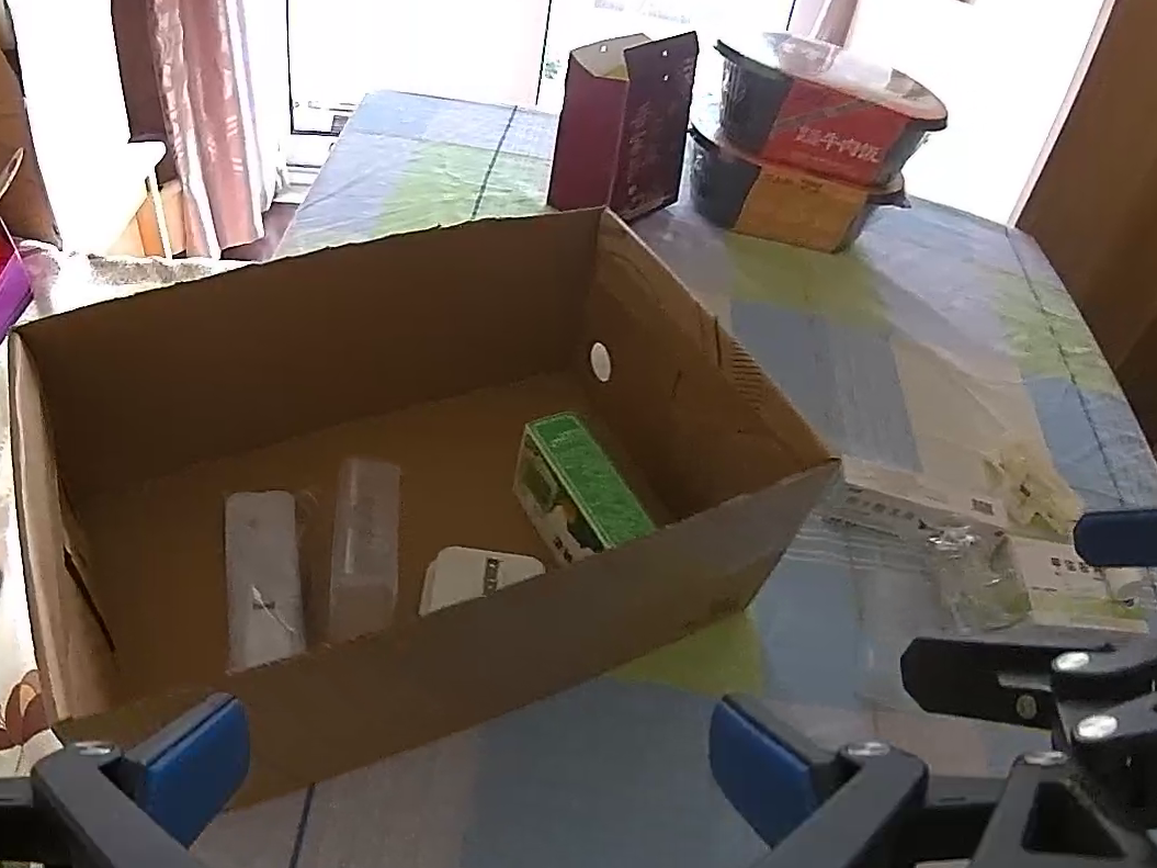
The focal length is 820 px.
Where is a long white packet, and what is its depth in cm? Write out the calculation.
Location: (268, 593)
Endpoints: (226, 582), (302, 579)
Size in the image = √((302 - 226)² + (582 - 579)²) = 76 px
True size ≈ 3.9 cm
Depth = focal length · true size / size in the image = 820 · 3.9 / 76 = 42.1 cm
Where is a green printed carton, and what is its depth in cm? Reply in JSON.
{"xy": [586, 492], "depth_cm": 40.8}
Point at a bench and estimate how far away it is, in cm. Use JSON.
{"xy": [936, 334], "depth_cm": 63.0}
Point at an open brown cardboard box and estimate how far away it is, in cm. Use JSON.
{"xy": [321, 420], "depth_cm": 48.2}
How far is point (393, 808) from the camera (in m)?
0.353
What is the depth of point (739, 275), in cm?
64.0
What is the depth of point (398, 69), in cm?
183.5
